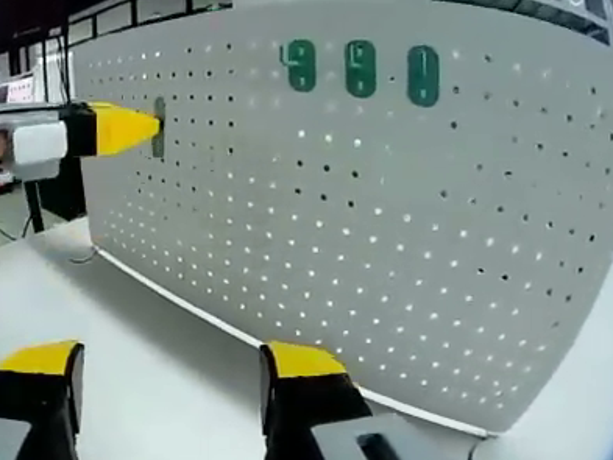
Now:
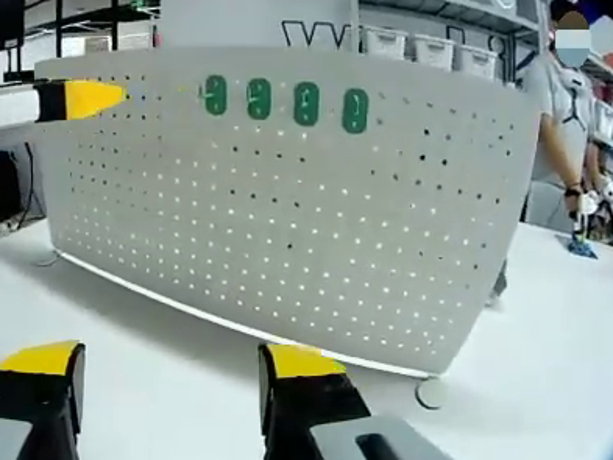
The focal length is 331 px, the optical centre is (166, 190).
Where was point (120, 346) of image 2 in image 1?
[133, 359]
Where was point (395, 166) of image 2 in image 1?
[477, 151]
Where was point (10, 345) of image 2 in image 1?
[18, 341]
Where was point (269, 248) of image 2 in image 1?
[315, 259]
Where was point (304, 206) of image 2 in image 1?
[361, 206]
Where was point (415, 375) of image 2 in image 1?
[475, 432]
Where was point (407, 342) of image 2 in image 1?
[473, 391]
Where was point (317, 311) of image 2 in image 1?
[368, 343]
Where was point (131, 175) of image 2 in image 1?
[164, 165]
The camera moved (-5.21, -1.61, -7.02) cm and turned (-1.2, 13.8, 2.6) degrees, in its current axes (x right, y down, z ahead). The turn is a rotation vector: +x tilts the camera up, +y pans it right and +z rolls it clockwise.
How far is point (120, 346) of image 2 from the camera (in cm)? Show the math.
In image 1: (133, 359)
Lens distortion: too large to triangulate
Estimated depth ~ 41.1 cm
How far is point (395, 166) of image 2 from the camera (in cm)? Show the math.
In image 1: (477, 151)
Lens distortion: too large to triangulate
Estimated depth ~ 27.1 cm
